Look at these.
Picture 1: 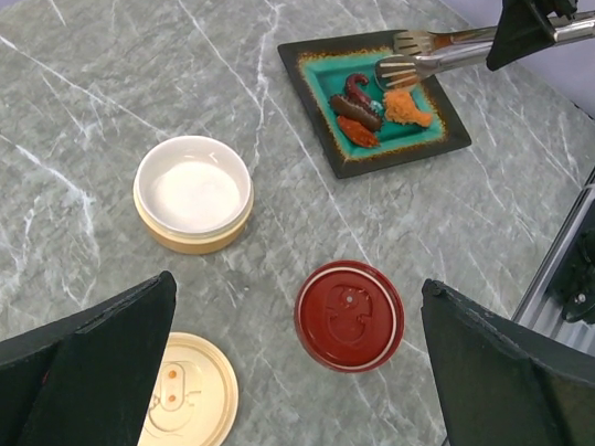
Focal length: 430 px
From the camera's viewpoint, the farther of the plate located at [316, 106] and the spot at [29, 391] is the plate located at [316, 106].
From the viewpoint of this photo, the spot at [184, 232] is 403mm away.
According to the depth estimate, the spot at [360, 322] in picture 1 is 454mm from the camera.
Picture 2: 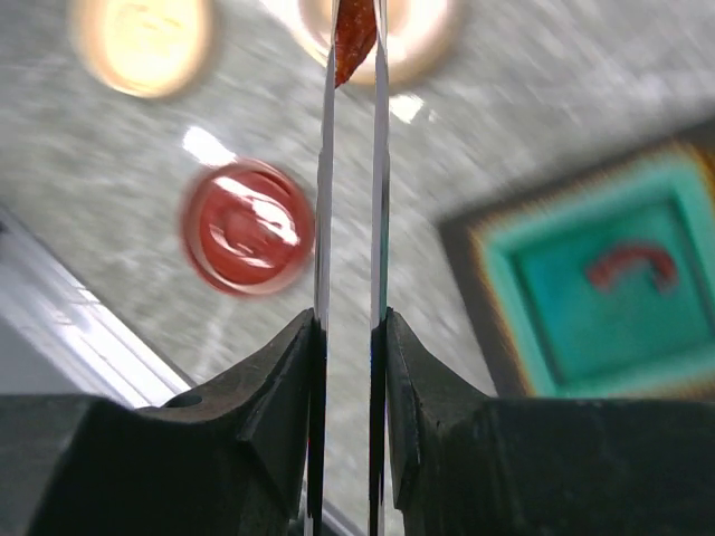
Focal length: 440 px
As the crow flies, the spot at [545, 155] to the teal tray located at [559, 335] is 138mm.
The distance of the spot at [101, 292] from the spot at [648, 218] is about 477mm.
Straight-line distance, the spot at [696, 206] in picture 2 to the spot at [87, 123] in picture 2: 503mm.
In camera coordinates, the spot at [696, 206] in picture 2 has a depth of 302mm.
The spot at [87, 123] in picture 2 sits 400mm from the camera.
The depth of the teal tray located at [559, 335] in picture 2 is 337mm.
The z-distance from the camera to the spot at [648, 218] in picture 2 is 311mm.
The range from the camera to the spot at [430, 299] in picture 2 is 364mm.
